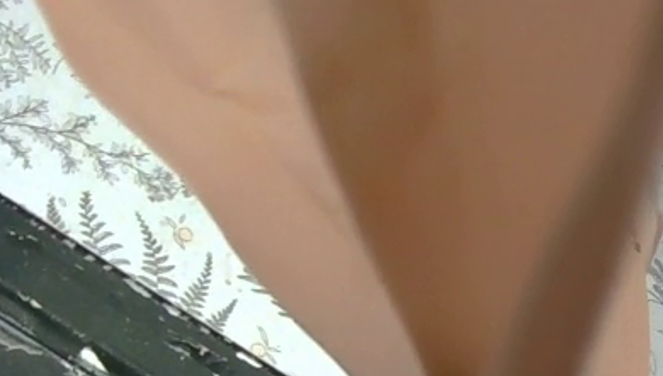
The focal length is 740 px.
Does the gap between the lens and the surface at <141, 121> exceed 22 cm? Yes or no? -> Yes.
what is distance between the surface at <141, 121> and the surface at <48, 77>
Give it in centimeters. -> 5.2 cm.
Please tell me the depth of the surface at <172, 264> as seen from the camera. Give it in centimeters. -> 41.4 cm.
